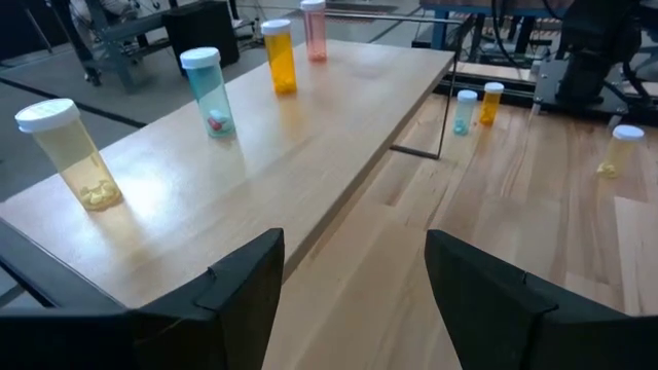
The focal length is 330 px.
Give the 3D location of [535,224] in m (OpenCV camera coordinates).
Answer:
(0.222, 0.040, 0.360)

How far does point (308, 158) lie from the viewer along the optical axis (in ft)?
0.748

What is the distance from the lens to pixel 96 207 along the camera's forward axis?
0.653 feet

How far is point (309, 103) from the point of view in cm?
29.8

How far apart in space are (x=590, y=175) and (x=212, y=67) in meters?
0.457

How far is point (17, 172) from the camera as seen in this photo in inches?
81.89

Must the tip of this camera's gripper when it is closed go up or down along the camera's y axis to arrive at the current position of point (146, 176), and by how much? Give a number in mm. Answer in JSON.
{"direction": "up", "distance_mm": 27}

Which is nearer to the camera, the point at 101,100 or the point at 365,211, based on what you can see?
the point at 365,211

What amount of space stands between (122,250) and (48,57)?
5277 millimetres

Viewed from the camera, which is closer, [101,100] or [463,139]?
[463,139]

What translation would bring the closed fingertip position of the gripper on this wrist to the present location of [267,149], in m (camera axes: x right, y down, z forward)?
(-0.056, -0.046, 0.130)

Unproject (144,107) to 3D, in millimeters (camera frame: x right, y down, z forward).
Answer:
(-1565, -674, 2771)

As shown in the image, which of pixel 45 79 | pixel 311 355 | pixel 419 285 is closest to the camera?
pixel 311 355

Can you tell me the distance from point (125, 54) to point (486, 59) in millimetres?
3182

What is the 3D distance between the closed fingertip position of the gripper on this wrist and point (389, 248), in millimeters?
249

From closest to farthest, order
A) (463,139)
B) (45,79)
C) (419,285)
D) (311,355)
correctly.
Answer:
(311,355), (419,285), (463,139), (45,79)

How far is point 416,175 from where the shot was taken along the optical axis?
0.443 metres

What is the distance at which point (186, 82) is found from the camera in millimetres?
3158

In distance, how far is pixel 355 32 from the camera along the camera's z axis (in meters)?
3.762

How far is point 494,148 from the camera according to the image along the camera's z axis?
0.477 m

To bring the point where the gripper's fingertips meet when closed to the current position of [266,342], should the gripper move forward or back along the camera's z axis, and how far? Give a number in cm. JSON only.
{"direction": "back", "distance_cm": 2.3}

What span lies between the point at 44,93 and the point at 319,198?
4.184m

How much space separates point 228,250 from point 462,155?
391 millimetres

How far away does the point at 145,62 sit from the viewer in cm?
377.4

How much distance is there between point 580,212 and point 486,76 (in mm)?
354

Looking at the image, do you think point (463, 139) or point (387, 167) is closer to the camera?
point (387, 167)

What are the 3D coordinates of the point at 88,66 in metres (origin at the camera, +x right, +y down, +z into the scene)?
(-2.410, -1.209, 3.276)
